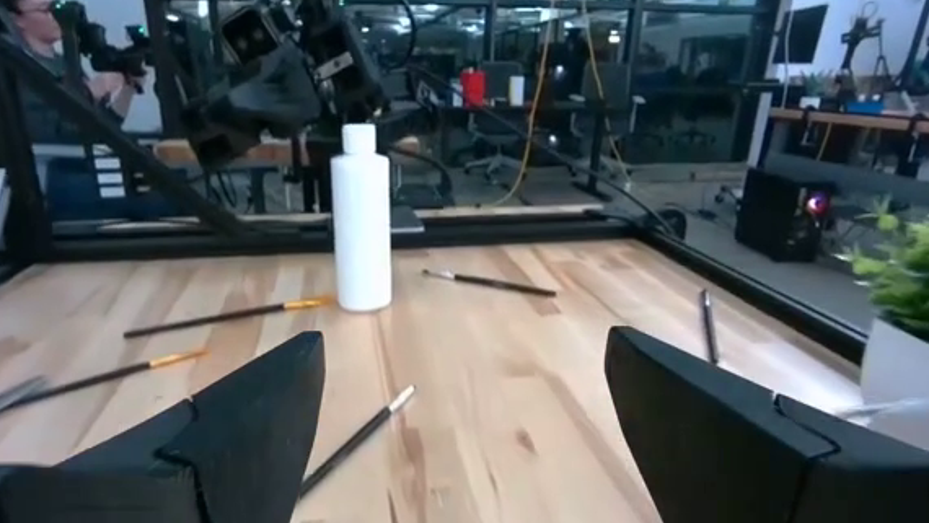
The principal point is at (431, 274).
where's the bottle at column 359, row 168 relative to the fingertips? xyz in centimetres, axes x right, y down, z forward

(-6.7, -9.9, 32.6)

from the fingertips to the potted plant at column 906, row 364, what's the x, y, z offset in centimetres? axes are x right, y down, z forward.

(25.7, 3.6, 18.5)

